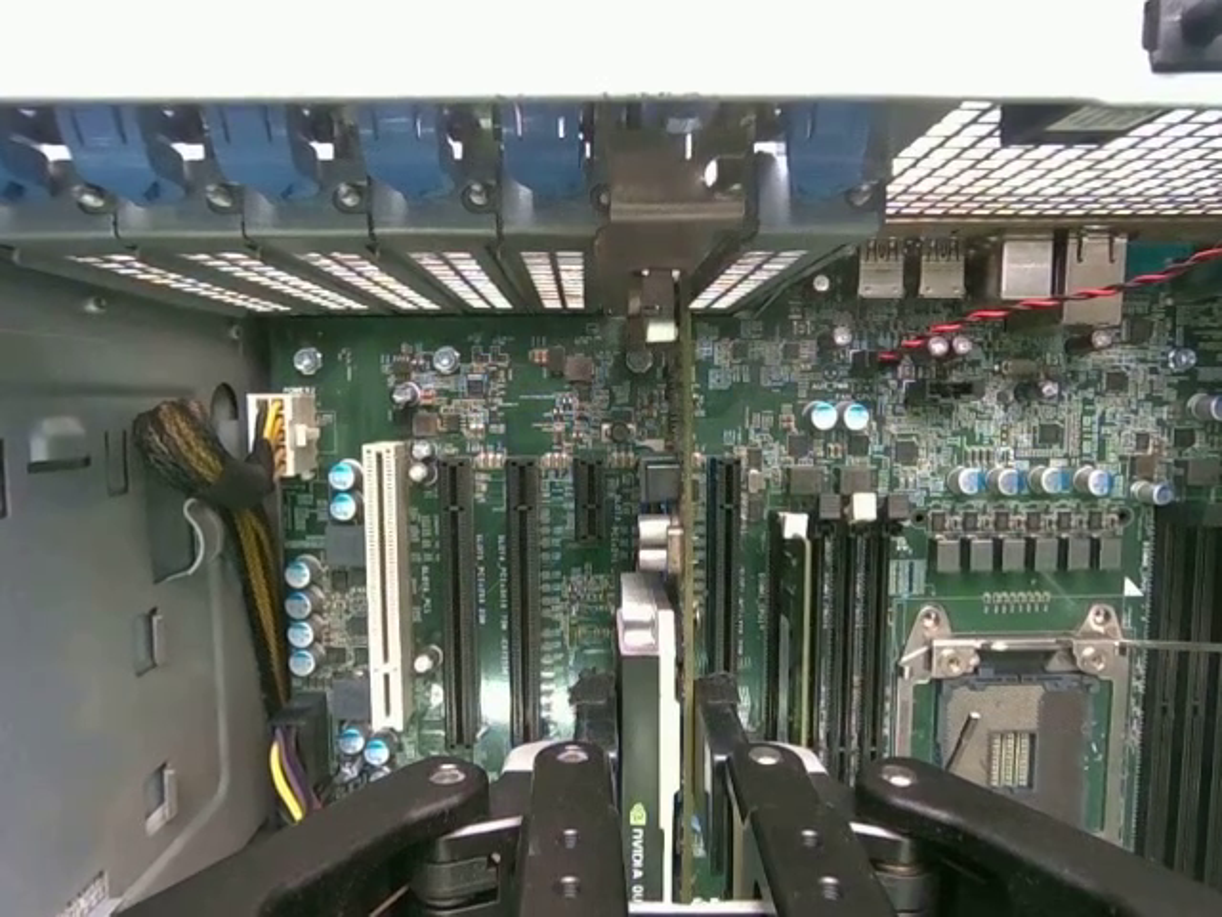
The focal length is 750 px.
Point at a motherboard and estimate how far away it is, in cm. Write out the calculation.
Position in the image: (927, 581)
Opposite edges: (284, 508), (1153, 560)
Span in the image = sqrt((1153 - 284)^2 + (560 - 508)^2) = 871 px
True span: about 27.7 cm
Depth = focal length * true span / span in the image = 750 * 27.7 / 871 = 23.9 cm
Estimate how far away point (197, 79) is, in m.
0.077
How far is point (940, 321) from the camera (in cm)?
23.1
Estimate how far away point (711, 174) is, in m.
0.119
